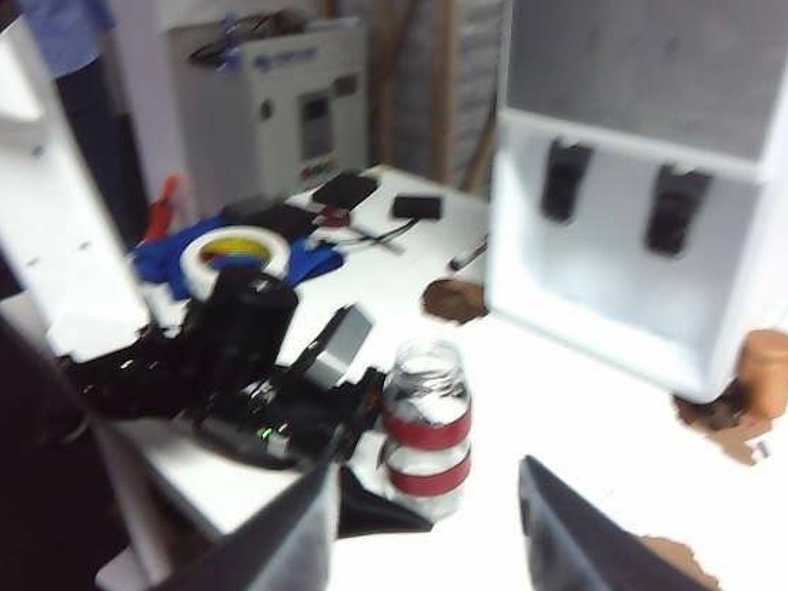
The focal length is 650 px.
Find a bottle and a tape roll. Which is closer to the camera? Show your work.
Bottle: at (426, 457), depth: about 43.6 cm
Tape roll: at (234, 240), depth: about 77.7 cm
Comparison: 43.6 < 77.7
Closer to the camera: bottle
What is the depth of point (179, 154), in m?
2.366
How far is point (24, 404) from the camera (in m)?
1.781
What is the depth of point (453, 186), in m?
2.576
